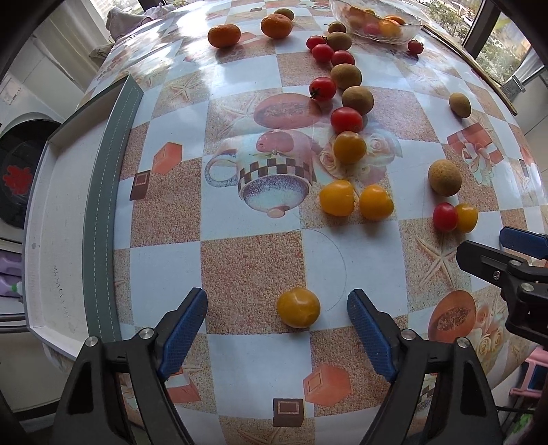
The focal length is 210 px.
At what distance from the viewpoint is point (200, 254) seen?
5.20 inches

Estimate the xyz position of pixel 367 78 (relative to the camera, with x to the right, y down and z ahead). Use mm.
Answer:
(87, -149, 147)

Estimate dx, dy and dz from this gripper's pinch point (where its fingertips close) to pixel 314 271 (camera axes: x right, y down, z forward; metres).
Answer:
(0.023, -0.013, -0.007)

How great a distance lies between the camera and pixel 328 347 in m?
0.11

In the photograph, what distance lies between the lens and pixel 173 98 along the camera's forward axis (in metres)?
0.16

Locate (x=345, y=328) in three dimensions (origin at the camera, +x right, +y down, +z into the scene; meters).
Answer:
(0.042, 0.057, 0.114)

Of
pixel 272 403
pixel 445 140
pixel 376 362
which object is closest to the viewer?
pixel 376 362

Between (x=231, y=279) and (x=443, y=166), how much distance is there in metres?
0.16

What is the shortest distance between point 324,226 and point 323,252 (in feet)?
0.05

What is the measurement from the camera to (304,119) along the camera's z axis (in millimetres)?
143

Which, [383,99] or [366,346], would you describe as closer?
[366,346]

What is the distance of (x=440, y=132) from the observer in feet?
0.43

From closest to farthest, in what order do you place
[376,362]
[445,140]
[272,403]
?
[376,362] → [272,403] → [445,140]

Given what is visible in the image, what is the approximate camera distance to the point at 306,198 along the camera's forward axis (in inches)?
5.19

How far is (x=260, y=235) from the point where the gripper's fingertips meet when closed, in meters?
0.04

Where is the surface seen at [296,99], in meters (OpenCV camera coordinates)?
(0.017, -0.110, 0.147)

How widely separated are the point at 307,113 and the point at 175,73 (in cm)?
17.5

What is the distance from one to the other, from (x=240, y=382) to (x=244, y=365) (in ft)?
0.05

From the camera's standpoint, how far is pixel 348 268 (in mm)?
121

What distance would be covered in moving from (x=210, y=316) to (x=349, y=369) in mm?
95

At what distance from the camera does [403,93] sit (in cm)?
14.1

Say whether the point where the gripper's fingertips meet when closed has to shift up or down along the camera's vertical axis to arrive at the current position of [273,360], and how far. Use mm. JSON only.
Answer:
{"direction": "down", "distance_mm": 43}

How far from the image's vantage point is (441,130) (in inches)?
5.14

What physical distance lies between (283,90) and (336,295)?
16.6 centimetres

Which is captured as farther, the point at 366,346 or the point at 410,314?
the point at 410,314

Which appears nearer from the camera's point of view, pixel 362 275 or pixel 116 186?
pixel 362 275

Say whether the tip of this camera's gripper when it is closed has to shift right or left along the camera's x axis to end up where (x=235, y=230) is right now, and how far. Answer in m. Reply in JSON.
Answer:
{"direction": "left", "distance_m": 0.026}
